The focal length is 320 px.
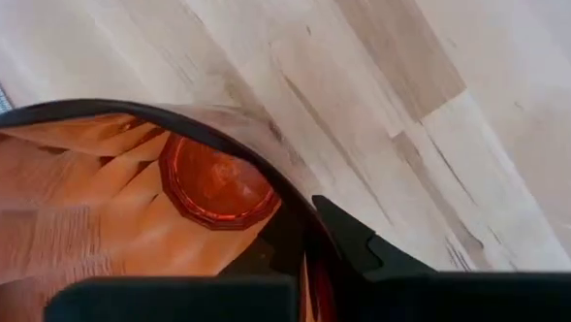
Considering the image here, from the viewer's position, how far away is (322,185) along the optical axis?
17.0 cm

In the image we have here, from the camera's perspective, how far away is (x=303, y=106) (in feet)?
0.527

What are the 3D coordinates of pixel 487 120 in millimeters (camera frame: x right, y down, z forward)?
(102, -20, 160)

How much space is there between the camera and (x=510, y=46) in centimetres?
15.2

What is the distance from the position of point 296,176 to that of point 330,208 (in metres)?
0.076

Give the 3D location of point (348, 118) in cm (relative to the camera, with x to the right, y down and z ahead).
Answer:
(3.2, -2.1, 16.1)

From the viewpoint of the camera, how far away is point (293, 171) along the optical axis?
168 mm

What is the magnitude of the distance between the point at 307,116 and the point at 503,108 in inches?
3.85

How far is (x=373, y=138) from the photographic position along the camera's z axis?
16.4 centimetres

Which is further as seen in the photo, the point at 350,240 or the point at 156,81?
the point at 156,81

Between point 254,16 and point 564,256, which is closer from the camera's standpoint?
point 254,16

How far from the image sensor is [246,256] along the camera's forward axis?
65 millimetres

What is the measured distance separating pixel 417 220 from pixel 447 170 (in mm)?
31

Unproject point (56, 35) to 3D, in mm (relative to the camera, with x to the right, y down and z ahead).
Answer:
(-115, -63, 155)

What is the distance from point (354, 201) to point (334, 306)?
0.099 metres

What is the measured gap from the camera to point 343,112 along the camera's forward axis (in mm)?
161

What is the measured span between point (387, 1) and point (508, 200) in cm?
12.1

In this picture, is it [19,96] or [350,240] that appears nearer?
[350,240]

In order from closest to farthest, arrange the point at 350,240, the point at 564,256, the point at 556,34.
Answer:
the point at 350,240 < the point at 556,34 < the point at 564,256

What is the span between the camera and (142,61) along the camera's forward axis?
15.7 centimetres

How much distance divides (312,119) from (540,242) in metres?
0.143

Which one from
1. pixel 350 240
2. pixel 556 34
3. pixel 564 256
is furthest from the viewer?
pixel 564 256

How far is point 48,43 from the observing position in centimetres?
15.6
